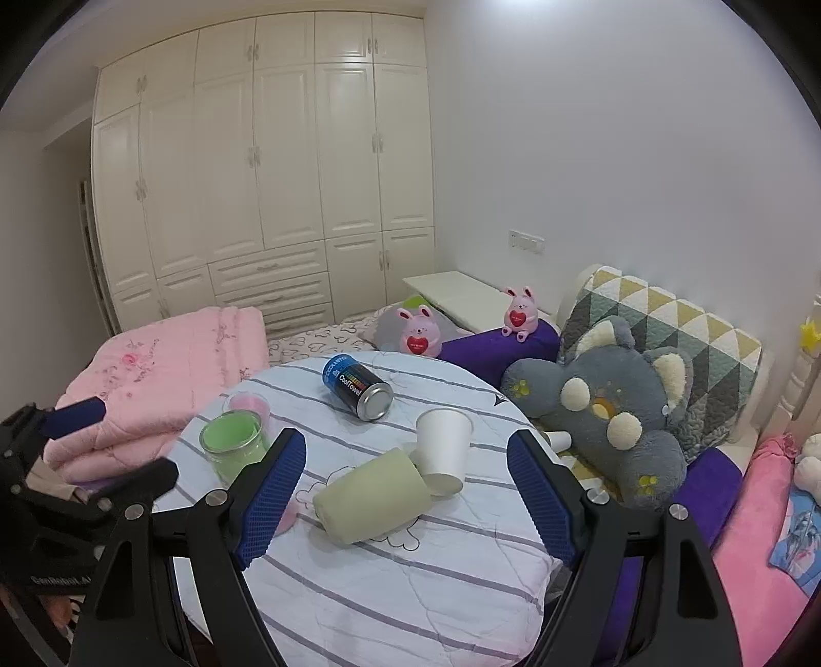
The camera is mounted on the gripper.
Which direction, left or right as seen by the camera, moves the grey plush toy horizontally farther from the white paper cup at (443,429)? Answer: Right
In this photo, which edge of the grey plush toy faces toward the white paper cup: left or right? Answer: Left
